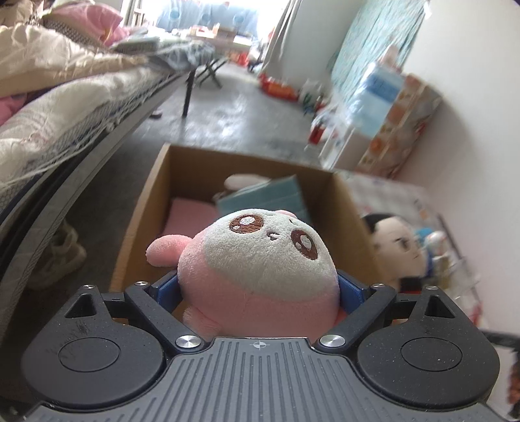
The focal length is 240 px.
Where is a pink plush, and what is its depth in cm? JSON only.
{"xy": [256, 269], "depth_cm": 9.0}
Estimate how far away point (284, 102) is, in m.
2.175
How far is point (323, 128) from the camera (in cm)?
159.1
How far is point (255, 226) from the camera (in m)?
0.106
